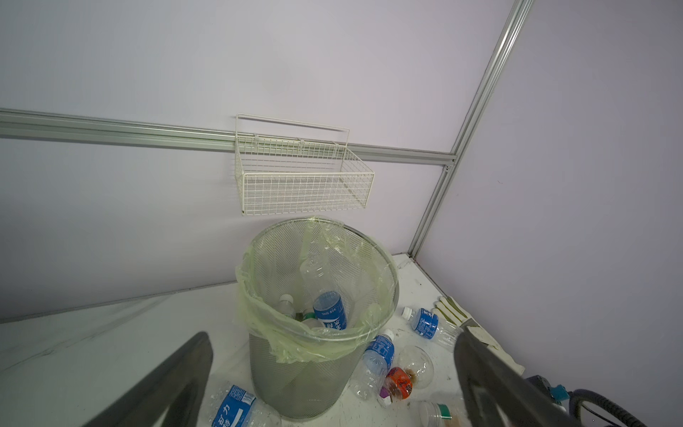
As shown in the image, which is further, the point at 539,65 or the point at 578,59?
the point at 539,65

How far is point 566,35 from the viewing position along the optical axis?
1.862 ft

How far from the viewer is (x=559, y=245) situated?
600 mm

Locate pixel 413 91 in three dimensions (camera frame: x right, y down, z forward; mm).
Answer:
(208, -293, 637)

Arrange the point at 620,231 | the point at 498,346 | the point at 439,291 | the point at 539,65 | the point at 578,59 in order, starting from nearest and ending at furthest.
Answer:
the point at 620,231 < the point at 578,59 < the point at 539,65 < the point at 498,346 < the point at 439,291

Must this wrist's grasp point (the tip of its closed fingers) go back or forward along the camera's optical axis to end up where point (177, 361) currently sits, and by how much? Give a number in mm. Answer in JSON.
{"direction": "back", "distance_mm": 17}

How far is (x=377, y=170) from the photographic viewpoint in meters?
0.73

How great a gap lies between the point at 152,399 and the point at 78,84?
0.53 metres

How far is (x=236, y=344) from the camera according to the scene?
54.7 cm

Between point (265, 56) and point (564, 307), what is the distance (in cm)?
87.4

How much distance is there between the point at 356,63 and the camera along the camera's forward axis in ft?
1.76

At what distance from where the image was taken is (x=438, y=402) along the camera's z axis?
1.763 feet

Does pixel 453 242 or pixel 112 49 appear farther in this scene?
pixel 453 242

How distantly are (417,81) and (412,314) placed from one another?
1.937ft

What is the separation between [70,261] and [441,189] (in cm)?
102.2

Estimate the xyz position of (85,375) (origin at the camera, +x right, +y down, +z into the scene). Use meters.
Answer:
(-0.463, 0.288, 0.445)

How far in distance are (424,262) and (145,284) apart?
923 millimetres

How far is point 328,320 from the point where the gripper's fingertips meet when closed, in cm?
46.1

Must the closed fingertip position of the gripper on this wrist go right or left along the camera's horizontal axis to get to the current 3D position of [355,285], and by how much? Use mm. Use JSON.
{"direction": "right", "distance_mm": 45}

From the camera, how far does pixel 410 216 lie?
90.5 centimetres

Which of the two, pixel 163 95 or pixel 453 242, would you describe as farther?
pixel 453 242

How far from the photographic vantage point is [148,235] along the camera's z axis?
1.788 ft

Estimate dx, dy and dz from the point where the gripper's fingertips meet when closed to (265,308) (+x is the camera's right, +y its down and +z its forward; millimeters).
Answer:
(-87, 65, 209)

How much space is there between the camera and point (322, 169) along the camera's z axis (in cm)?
64.0

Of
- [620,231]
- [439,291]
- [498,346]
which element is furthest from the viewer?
[439,291]

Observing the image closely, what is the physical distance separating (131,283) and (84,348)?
13.9cm

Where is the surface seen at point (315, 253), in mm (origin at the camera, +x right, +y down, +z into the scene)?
(-43, 91, 532)
